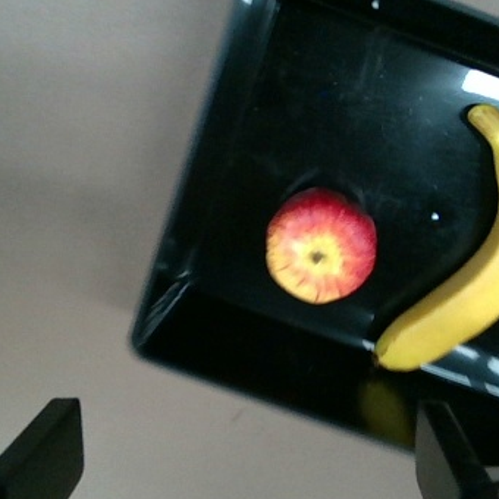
The tray located at <350, 74> left or right of gripper?
right
To back off from the apple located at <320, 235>, should the gripper slide right or left?
left
Which direction on screen, down or up, brings the tray located at <350, 74> to the apple?
down
